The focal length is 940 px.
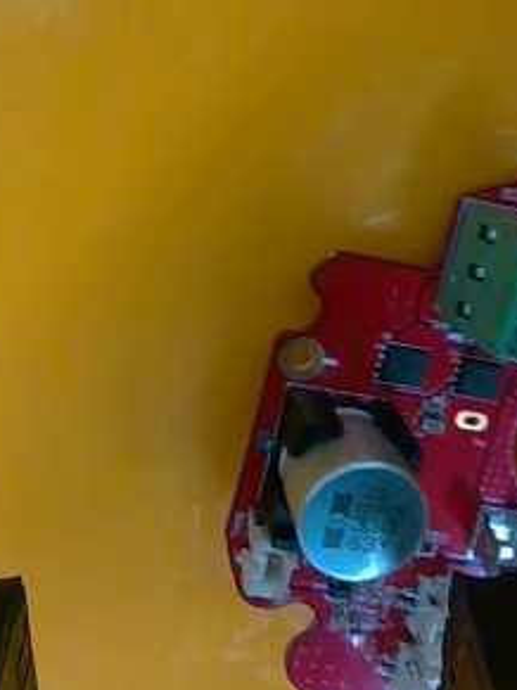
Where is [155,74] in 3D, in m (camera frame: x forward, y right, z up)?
(0.109, -0.013, 0.033)

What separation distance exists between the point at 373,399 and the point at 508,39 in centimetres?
4.9

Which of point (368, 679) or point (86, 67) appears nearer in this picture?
point (86, 67)

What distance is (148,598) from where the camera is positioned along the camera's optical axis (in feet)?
0.506

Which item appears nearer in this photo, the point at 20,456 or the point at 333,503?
the point at 333,503

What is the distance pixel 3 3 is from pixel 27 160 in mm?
20

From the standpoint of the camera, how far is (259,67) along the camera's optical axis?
0.361 ft

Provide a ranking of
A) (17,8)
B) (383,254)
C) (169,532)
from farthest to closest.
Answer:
(169,532) > (383,254) > (17,8)

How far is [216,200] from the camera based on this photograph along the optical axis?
0.390 feet

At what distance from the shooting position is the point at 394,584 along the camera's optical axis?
0.138 meters

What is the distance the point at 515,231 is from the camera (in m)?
0.110

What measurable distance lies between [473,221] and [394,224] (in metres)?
0.011

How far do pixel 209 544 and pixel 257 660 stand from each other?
2.6cm

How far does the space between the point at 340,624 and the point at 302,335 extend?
0.043 m

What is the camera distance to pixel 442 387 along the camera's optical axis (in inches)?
5.00

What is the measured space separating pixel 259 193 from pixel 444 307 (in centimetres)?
2.8

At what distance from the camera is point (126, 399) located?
134 mm

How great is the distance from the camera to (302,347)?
4.85 inches

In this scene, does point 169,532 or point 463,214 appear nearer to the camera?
point 463,214

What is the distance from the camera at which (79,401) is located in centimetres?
13.4

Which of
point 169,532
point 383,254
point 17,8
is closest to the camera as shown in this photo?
point 17,8

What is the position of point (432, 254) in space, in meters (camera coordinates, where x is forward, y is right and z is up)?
(0.125, 0.023, 0.012)

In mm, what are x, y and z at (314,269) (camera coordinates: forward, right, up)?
(120, 7, 10)
